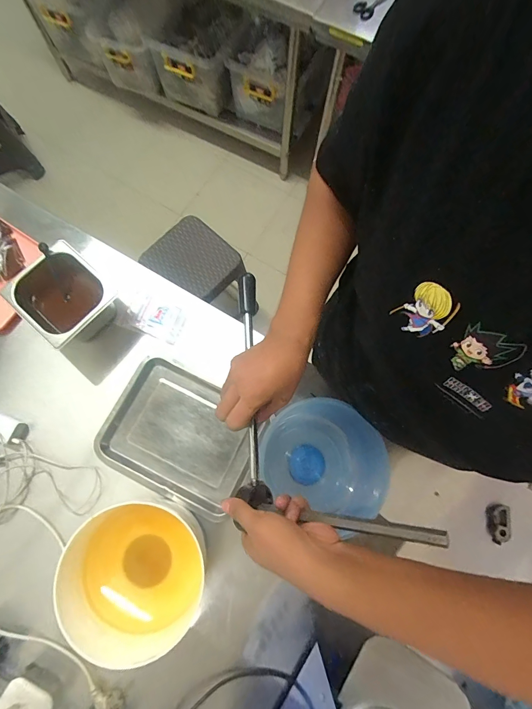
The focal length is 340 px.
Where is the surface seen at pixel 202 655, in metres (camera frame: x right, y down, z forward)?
(-0.122, 0.574, 0.653)

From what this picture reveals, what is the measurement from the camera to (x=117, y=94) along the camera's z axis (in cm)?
147.8

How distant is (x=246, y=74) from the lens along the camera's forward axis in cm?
128.6

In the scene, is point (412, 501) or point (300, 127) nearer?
point (412, 501)

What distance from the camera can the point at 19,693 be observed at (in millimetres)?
540

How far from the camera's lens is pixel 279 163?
1507 millimetres

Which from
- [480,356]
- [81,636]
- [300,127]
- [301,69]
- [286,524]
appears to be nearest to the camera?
[480,356]

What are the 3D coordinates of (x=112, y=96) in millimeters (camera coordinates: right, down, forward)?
(-670, -1130, 1498)

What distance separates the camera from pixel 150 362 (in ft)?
2.32

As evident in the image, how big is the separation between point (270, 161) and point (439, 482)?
140.2 centimetres

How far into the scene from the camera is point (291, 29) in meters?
1.09

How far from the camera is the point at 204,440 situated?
0.69 metres

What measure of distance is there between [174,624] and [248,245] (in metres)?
1.35

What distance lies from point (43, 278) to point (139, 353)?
0.23 meters

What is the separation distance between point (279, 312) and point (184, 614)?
507 mm

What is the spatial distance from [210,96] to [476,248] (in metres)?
1.27

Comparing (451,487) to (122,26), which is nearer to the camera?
(451,487)

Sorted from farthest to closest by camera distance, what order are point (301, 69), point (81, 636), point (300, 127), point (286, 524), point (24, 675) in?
point (300, 127) → point (301, 69) → point (24, 675) → point (81, 636) → point (286, 524)

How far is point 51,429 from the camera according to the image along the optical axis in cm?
72.8

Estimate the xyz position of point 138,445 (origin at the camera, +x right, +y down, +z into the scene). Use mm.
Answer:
(-255, 182, 682)

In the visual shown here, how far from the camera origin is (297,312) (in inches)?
17.17

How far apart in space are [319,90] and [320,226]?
1.25 m
